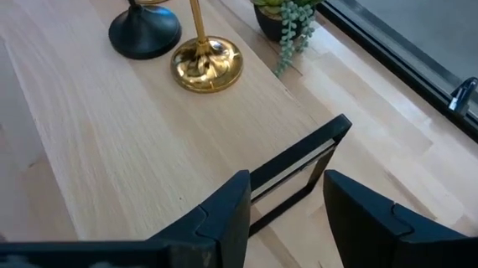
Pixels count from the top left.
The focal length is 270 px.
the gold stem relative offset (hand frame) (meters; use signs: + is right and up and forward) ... (-0.064, 0.068, 0.135)
